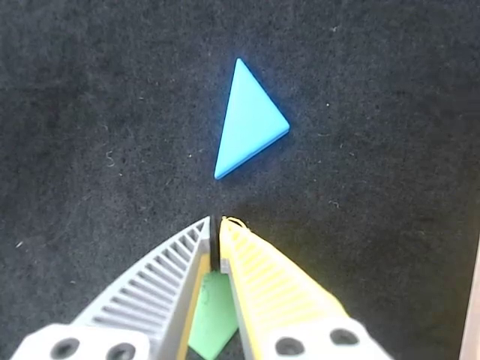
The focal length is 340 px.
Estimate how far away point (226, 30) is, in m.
0.139
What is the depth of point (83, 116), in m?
0.141
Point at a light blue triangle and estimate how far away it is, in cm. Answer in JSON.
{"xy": [247, 121], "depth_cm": 12.6}
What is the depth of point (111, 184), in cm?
13.8
